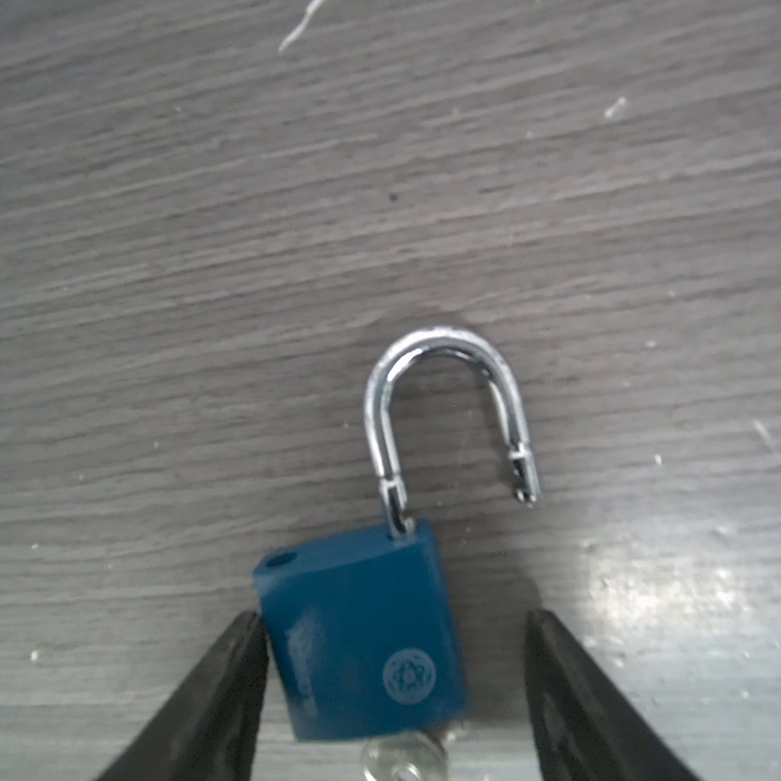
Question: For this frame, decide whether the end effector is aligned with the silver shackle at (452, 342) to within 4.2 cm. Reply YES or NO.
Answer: NO

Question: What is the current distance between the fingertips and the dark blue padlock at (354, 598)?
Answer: 0.6 in in a straight line.

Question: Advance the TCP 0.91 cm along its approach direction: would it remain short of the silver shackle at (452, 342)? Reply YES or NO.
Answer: YES

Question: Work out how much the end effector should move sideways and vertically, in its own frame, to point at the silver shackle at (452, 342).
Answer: Move the gripper 0.5 in right and 2.1 in up.

